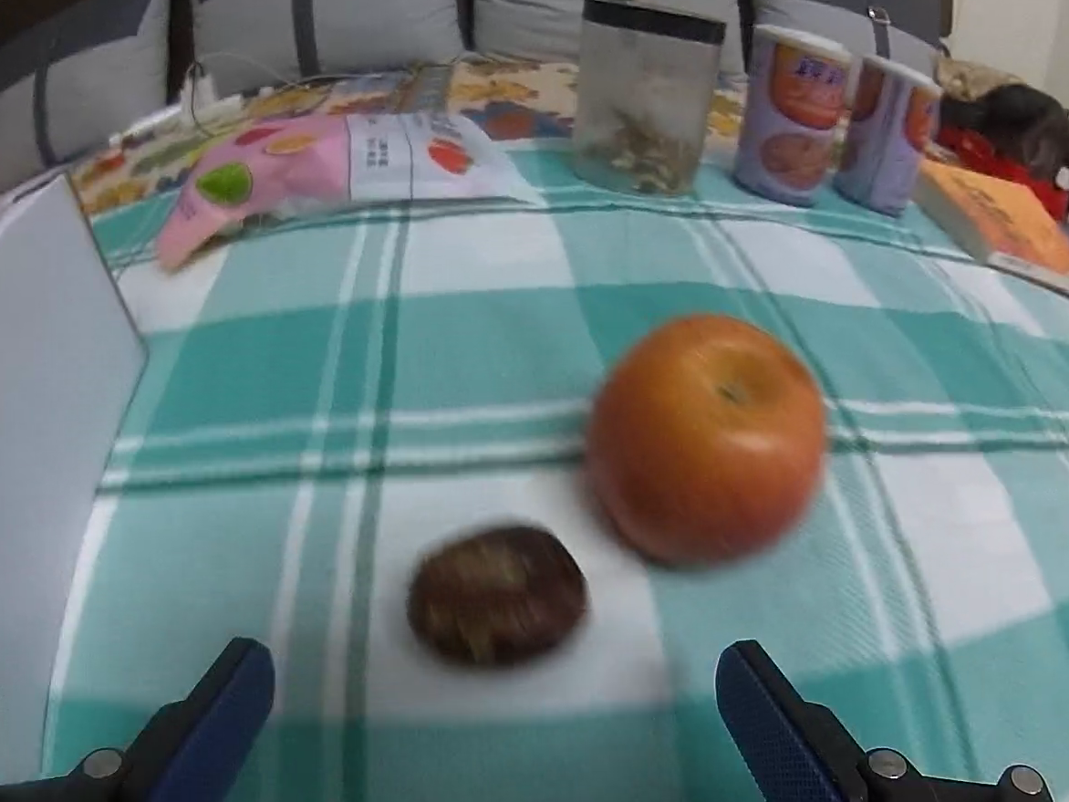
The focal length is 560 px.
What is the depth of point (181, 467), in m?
0.180
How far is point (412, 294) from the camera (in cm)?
23.4
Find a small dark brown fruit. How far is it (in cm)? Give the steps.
Location: (497, 594)
Edge pixels: (410, 628), (580, 568)
Size in pixels = √((580 - 410)² + (628 - 568)²) = 180 px
True size ≈ 4.3 cm
Depth = focal length × true size / size in pixels = 560 × 4.3 / 180 = 13.4 cm
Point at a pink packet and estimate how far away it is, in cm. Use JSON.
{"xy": [284, 173], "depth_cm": 25.5}
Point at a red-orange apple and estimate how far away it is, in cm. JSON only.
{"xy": [707, 439], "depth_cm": 12.1}
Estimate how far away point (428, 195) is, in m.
0.272
